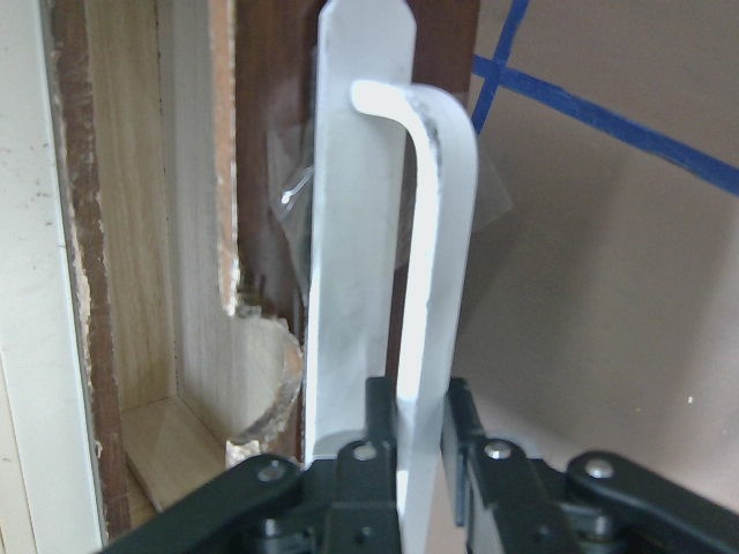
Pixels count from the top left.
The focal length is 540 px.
Q1. Estimate the camera's range to the handle at column 430, row 242.
A1. 11.6cm

Q2. I need to know which of the spot at pixel column 714, row 58 and the spot at pixel column 537, row 221 is farther from the camera.
A2. the spot at pixel column 537, row 221

Q3. Is it more than 20cm from the camera to the spot at pixel column 665, row 289? (Y/N)
A3. Y

Q4. Compute the depth of the spot at pixel column 641, row 165 in camera coordinates.
A4. 24.7cm

Q5. Work out how far the spot at pixel column 611, row 146 is from the camera's viewpoint.
A5. 25.6cm

Q6. Estimate the camera's range to the spot at pixel column 612, row 149.
A6. 25.5cm

